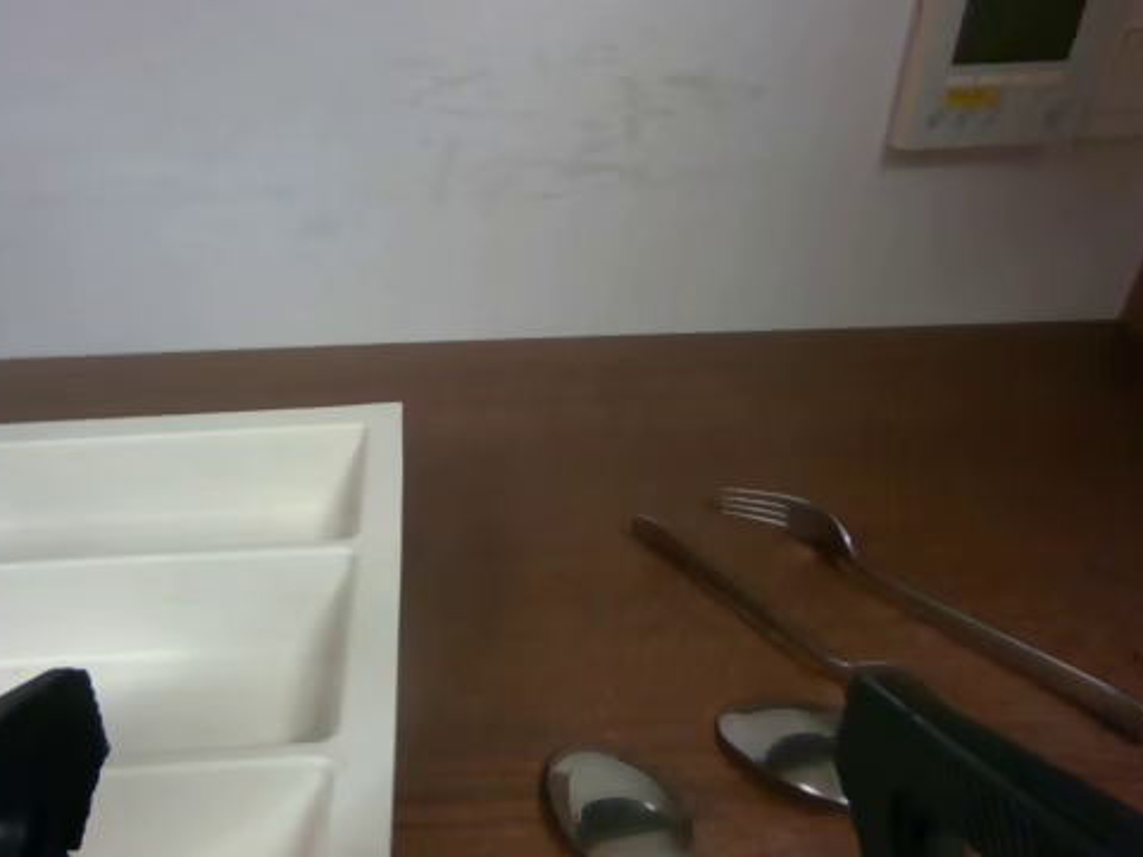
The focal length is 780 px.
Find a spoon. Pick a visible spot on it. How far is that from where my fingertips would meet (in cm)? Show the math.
Where the fingertips would meet: pixel (458, 709), depth: about 9.5 cm
Spoon: pixel (622, 817), depth: about 26.3 cm
Forward = object depth - fingertip depth = 26.3 - 9.5 = 16.8 cm
Right of the fingertips: about 5.6 cm
Down from the fingertips: about 10.0 cm
Distance = sqrt(forward^2 + right^2 + down^2) = sqrt(16.8^2 + 5.6^2 + 10.0^2) = 20.3 cm
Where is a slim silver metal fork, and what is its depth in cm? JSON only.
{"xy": [765, 508], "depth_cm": 41.2}
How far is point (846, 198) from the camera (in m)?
0.57
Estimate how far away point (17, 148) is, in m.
0.55
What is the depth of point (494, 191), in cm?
56.7
